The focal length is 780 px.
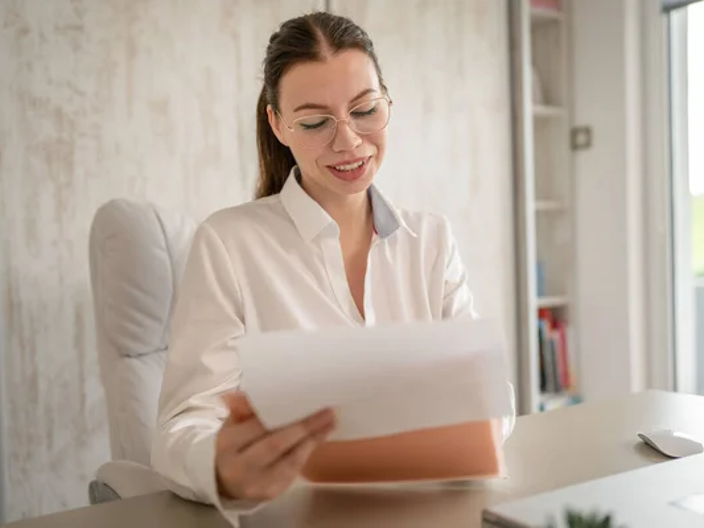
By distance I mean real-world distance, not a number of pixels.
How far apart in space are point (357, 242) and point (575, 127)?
2071mm

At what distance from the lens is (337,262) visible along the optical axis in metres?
1.28

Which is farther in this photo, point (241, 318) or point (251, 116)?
point (251, 116)

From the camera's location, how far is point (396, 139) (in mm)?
2598

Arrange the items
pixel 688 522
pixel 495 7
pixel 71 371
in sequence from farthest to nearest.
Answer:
pixel 495 7
pixel 71 371
pixel 688 522

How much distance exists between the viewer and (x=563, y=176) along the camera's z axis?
10.5 ft

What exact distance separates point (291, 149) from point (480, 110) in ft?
5.17

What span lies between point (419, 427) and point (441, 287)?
666 millimetres

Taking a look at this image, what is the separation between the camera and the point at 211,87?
7.46ft

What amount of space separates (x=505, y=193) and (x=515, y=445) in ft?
6.25

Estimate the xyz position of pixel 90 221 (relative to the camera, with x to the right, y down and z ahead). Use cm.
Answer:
(-70, -12, 209)

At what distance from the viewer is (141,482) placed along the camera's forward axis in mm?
1085

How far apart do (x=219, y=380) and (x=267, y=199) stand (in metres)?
0.42

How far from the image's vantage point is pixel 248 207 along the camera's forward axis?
1332mm

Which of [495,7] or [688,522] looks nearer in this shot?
[688,522]

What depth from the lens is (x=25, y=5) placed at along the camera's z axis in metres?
1.99

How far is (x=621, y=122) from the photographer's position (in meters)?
2.98

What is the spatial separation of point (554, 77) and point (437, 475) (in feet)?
8.69

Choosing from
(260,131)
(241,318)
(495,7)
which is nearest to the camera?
(241,318)

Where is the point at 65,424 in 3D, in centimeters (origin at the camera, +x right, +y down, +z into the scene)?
(-76, 43, 207)

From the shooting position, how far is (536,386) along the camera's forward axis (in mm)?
2878

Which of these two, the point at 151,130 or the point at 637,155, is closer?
the point at 151,130

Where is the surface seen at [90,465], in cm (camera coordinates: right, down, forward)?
(-71, 55, 211)
